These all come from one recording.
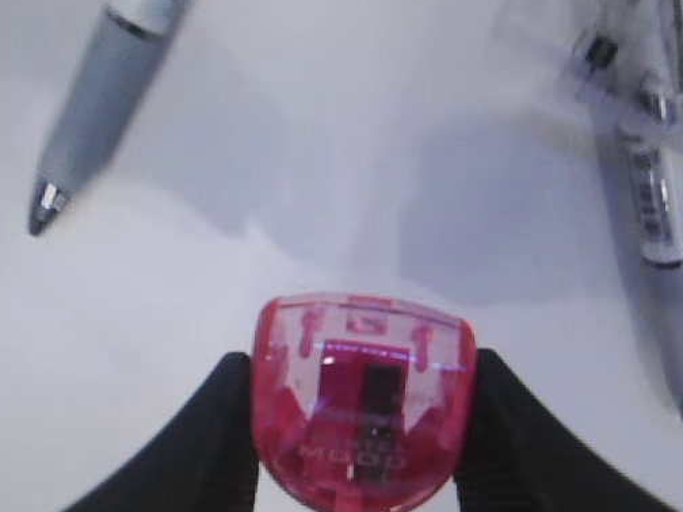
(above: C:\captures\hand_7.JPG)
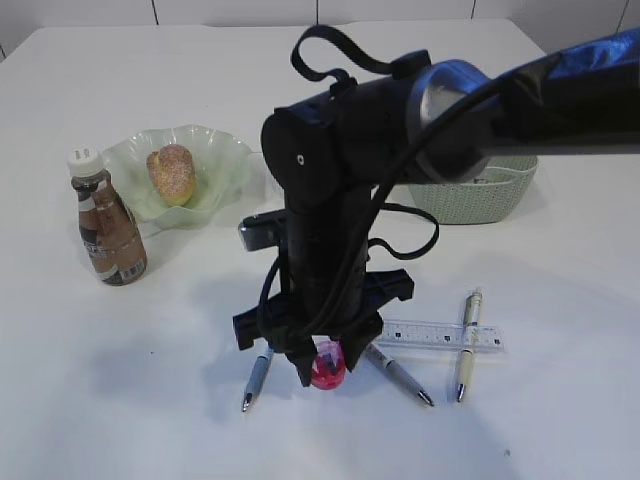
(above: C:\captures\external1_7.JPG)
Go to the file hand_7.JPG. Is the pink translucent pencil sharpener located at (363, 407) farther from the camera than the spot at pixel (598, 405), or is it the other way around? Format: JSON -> {"answer": "spot at pixel (598, 405)"}
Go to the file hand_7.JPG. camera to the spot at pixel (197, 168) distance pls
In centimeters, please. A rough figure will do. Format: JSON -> {"answer_cm": 16}
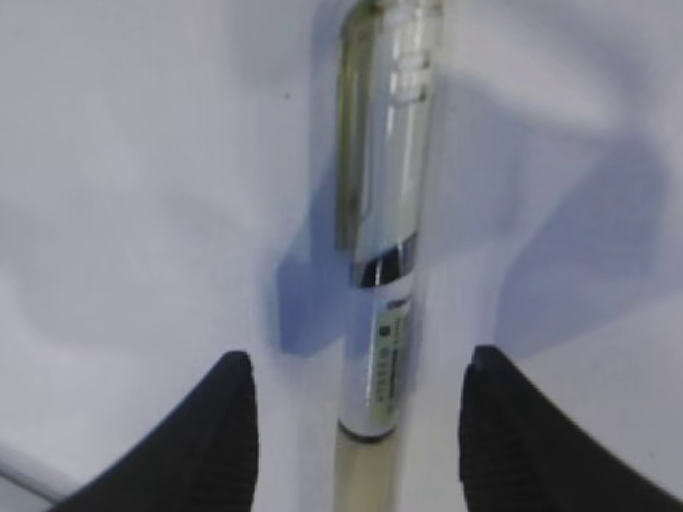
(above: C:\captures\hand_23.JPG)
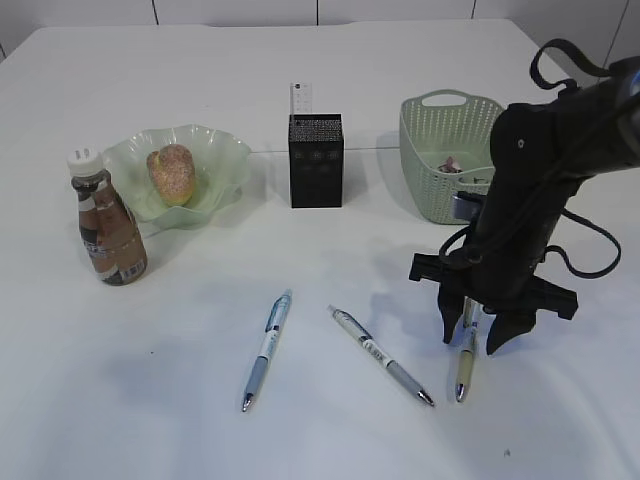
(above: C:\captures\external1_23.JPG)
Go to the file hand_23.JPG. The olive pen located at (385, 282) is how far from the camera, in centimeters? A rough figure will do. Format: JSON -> {"answer_cm": 12}
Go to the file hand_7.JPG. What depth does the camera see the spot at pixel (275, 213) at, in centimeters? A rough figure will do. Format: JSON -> {"answer_cm": 16}
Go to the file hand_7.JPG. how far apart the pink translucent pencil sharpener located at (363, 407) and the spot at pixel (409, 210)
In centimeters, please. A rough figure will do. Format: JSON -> {"answer_cm": 6}
